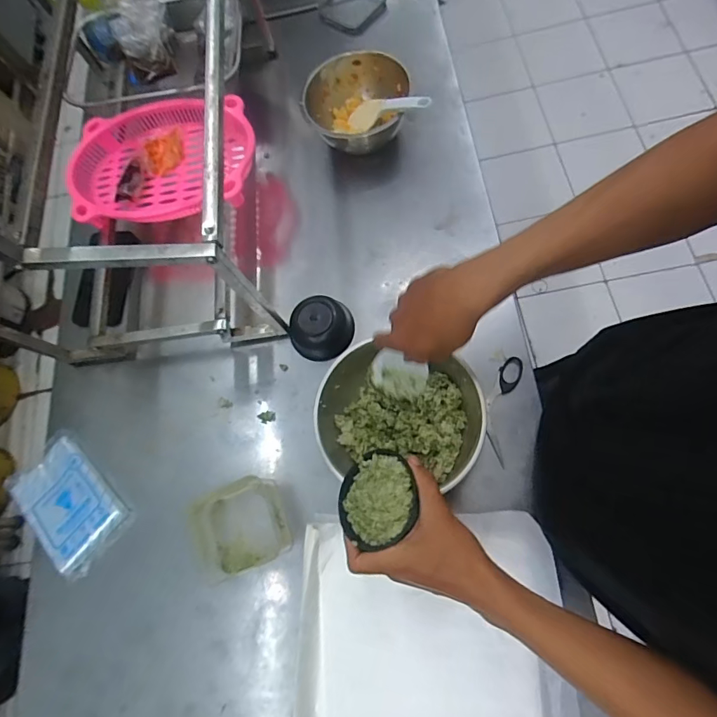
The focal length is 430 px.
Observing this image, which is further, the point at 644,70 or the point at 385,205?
the point at 644,70

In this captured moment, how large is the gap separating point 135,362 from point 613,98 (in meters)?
1.923

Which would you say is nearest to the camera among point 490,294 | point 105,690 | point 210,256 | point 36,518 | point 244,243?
point 490,294

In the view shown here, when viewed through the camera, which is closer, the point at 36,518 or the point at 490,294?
the point at 490,294

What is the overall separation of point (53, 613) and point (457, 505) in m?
0.509

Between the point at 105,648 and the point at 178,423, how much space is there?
27.5cm

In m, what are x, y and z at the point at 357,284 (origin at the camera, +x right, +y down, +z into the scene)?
(-0.001, -0.110, 0.642)

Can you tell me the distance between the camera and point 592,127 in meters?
1.627

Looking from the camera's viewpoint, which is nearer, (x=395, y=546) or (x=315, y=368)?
(x=395, y=546)

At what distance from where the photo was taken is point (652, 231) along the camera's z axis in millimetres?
330

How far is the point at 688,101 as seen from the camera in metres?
1.542

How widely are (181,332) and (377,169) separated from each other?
15.56 inches

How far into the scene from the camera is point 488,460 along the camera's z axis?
1.782ft

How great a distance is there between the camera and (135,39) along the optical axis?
73.7 centimetres

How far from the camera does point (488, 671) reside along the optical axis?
465 mm

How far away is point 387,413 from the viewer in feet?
1.838

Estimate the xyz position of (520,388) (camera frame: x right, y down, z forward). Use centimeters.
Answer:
(21.2, 3.9, 56.5)

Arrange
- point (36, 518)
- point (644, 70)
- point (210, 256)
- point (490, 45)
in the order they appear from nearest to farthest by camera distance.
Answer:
1. point (210, 256)
2. point (36, 518)
3. point (644, 70)
4. point (490, 45)

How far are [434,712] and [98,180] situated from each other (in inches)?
33.47

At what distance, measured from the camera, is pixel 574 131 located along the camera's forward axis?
1640 mm

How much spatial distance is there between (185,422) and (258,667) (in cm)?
31.5

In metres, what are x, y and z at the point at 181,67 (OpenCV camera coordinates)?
(-0.320, -0.529, 0.792)

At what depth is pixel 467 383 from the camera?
1.683 ft
